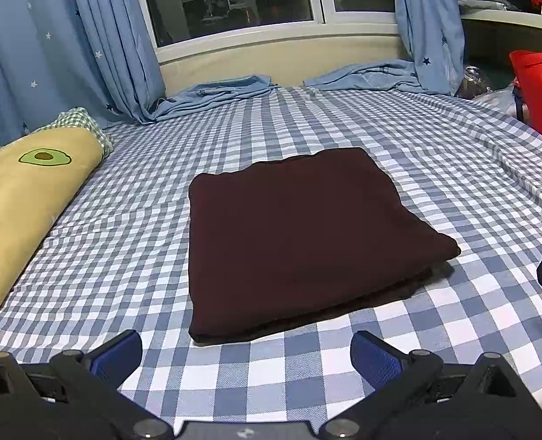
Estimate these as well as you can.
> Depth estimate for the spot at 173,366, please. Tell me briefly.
About 279 mm from the camera.
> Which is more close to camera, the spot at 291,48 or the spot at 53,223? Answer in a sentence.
The spot at 53,223 sits closer.
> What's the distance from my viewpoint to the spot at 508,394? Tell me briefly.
Approximately 63 mm.
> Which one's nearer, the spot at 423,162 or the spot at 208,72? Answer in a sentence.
That's the spot at 423,162.
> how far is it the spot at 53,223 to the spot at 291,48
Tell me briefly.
Roughly 1236 mm.
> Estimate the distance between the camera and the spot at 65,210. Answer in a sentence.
I'd say 658 mm.
